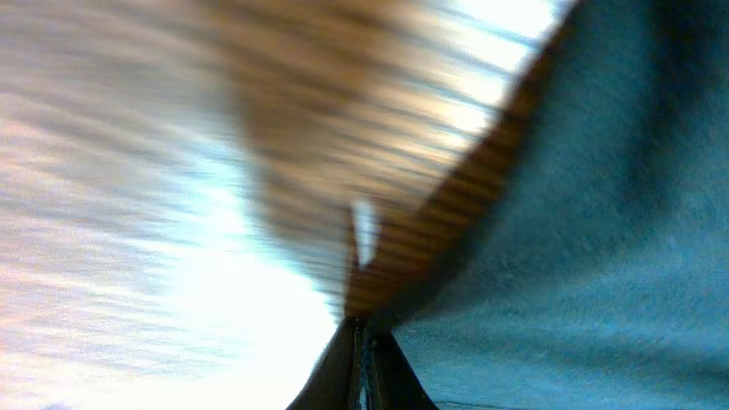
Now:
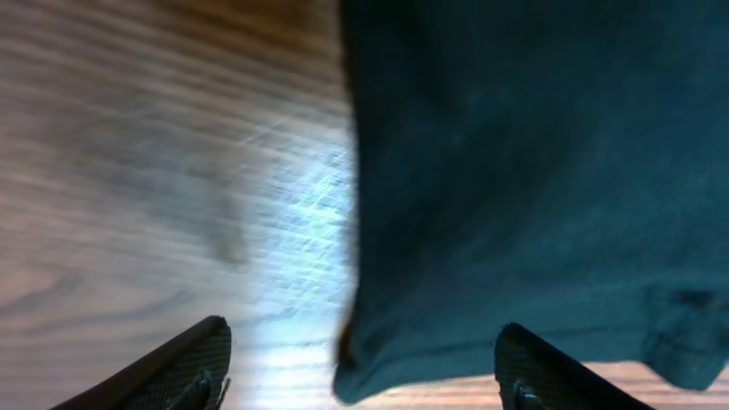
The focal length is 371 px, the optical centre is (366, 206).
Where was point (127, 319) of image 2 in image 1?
out of view
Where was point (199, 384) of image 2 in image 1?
on the gripper
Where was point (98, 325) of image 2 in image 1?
out of view
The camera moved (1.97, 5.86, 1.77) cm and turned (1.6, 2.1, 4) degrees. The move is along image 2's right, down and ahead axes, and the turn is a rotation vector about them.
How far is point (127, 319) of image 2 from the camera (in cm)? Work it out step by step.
Match in image 1: out of view, so can't triangulate
Depth ≈ 11.6 cm
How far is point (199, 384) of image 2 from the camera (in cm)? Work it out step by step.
Match in image 1: it moves with the camera, so can't triangulate
Depth ≈ 8.1 cm
